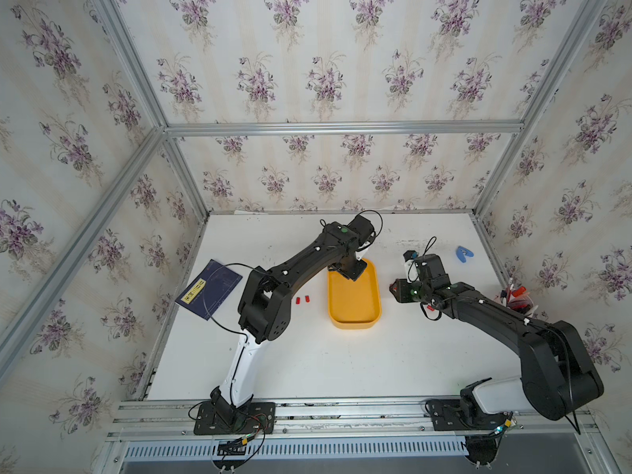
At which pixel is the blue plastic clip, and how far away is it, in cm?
(460, 251), 108.5 cm
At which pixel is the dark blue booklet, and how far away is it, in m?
(203, 297), 0.962 m
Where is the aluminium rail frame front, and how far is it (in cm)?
(393, 436), 72.7 cm
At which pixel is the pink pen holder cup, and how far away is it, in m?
(520, 300), 0.861 m
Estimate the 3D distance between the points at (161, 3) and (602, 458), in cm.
157.4
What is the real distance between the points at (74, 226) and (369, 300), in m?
0.807
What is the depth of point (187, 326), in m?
0.930
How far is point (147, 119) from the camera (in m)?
0.900
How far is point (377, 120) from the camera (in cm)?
98.0
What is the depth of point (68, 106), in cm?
63.6
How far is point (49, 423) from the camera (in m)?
0.590
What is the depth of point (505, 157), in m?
1.054
